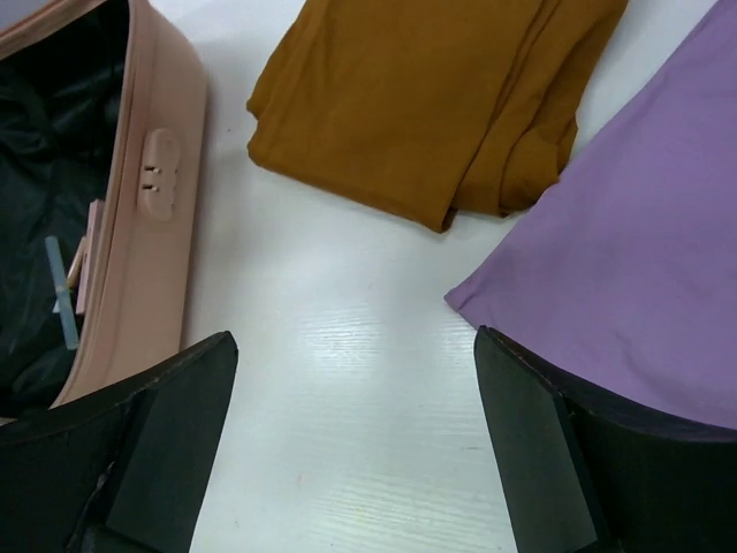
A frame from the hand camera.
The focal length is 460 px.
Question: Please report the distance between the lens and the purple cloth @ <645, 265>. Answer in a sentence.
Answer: From the look of it, the purple cloth @ <645, 265> is 264 mm from the camera.

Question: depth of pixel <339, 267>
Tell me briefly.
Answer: Looking through the camera, pixel <339, 267> is about 378 mm away.

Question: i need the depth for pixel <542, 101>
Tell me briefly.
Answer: The camera is separated from pixel <542, 101> by 302 mm.

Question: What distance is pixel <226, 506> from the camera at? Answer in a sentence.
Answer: In this image, the depth of pixel <226, 506> is roughly 380 mm.

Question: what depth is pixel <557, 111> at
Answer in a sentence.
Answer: From the viewpoint of this photo, pixel <557, 111> is 296 mm away.

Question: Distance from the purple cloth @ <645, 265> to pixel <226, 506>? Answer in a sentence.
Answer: distance from pixel <226, 506> to the purple cloth @ <645, 265> is roughly 364 mm

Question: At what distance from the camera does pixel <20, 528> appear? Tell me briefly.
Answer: The photo places pixel <20, 528> at a depth of 62 mm.

